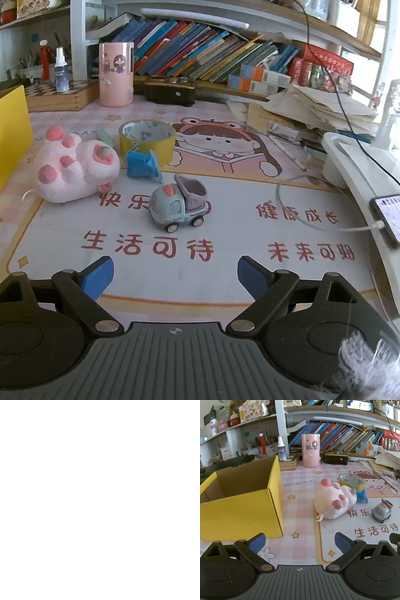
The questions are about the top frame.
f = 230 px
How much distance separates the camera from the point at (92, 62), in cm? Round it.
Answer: 56
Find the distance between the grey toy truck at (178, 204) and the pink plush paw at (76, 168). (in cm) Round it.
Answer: 11
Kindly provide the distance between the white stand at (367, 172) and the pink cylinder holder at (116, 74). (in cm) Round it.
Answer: 53
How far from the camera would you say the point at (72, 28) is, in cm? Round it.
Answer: 43
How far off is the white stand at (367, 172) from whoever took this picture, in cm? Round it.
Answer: 29
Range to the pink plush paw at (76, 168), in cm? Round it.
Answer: 21
